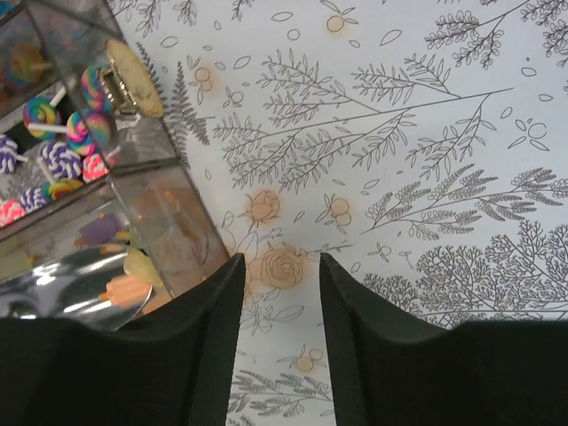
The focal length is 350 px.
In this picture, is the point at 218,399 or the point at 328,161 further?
the point at 328,161

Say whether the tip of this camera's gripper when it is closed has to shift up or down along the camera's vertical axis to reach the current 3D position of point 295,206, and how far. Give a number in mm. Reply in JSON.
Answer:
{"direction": "up", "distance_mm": 25}

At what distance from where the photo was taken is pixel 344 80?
7.31 inches

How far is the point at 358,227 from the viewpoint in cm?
20.1

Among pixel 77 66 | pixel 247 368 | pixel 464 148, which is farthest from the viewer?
pixel 247 368

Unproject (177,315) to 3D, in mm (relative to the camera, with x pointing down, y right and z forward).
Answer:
(23, -26, 83)

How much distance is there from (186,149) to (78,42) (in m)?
0.074

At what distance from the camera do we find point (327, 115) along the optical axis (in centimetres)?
19.1

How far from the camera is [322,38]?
0.183 m

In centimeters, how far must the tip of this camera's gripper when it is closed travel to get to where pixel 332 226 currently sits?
6.4

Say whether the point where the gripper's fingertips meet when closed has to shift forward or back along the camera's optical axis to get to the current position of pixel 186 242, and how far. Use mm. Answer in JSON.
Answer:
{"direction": "forward", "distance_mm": 36}

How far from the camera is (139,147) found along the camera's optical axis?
7.03 inches

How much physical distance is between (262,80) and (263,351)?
0.170m

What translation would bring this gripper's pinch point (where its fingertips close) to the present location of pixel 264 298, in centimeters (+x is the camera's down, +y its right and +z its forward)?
(3.3, -1.2, 7.3)

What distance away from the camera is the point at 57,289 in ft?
0.793

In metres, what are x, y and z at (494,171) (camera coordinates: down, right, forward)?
(-0.024, 0.110, 0.181)

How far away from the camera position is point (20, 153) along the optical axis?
0.233m

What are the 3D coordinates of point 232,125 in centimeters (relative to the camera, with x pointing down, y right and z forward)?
(-5.3, -3.0, 20.3)

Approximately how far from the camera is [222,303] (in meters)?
0.096

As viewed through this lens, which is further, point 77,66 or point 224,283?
point 77,66

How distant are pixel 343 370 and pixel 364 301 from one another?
0.72 inches

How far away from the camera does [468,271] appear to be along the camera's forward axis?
0.638ft

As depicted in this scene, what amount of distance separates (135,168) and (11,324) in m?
0.146

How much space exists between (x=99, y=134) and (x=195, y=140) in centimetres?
6.2

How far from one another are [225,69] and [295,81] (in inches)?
1.59

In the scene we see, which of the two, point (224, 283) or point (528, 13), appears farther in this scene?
point (528, 13)

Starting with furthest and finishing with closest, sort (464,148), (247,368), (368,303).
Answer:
1. (247,368)
2. (464,148)
3. (368,303)
